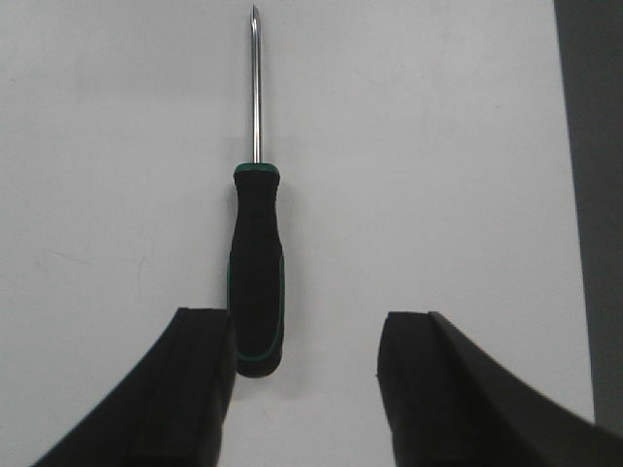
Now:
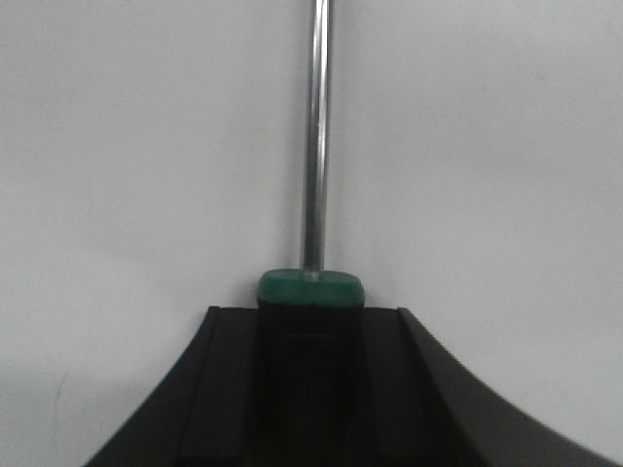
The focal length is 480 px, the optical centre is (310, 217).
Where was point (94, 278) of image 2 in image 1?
[146, 212]
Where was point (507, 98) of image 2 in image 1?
[312, 103]
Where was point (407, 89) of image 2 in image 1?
[269, 107]
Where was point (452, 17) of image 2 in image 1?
[281, 76]
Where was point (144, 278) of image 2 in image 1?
[169, 208]
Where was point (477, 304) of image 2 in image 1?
[321, 191]
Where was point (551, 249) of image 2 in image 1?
[347, 161]
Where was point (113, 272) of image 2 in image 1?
[154, 208]
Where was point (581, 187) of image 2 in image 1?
[353, 133]
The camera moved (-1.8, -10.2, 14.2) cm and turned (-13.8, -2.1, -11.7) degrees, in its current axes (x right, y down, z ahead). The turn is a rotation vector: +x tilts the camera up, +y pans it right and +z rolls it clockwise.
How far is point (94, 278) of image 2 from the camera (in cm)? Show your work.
Match in image 1: (146, 212)
Lens distortion: small
Without the rotation = (146, 212) rotated by (13.8, 2.1, 11.7) degrees = (176, 62)
Parallax in y = 62 - 278 = -216 px
Pixels from centre = 62 - 217 = -155 px
Depth = (focal length * move down - pixels from centre * move ahead) / parallax = (480 * (-10.2) - (-155) * 14.2) / (-216) = (-4896 - (-2201)) / (-216) = -2695 / (-216) = 12.5 cm
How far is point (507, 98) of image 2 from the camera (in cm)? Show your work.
Match in image 1: (312, 103)
Lens distortion: small
Without the rotation = (312, 103) rotated by (13.8, 2.1, 11.7) degrees = (368, -24)
Parallax in x = 368 - 507 = -139 px
Pixels from centre = 368 - 310 = 58 px
Depth = (focal length * move right - pixels from centre * move ahead) / parallax = (480 * (-1.8) - 58 * 14.2) / (-139) = (-864 - 823.6) / (-139) = -1687.6 / (-139) = 12.1 cm
